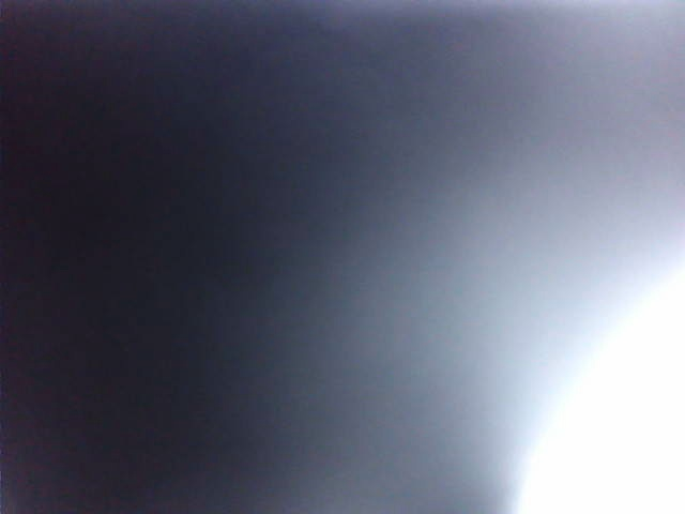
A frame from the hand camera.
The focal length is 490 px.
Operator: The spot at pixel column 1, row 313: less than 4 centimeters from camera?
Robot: no
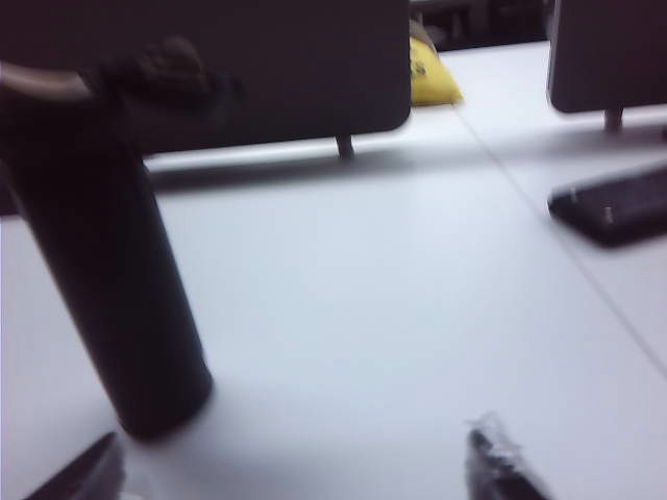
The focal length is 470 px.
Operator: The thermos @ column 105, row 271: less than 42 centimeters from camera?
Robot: yes
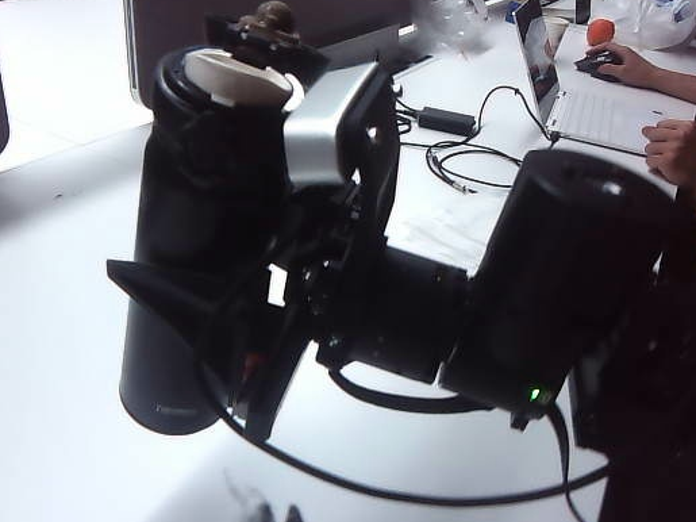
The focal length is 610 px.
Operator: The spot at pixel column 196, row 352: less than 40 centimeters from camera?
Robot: yes
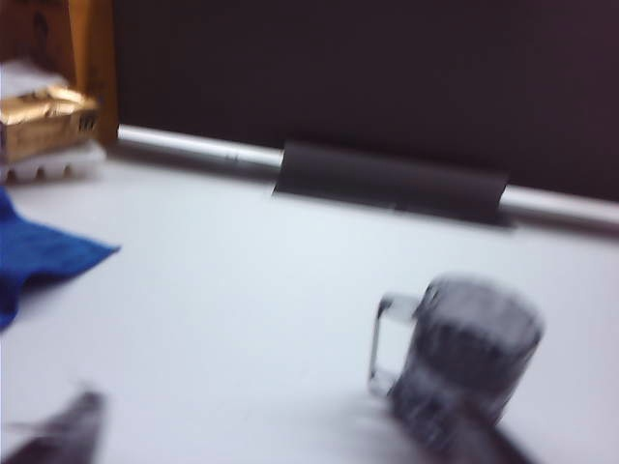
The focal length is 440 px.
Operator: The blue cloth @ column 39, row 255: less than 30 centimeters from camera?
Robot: no
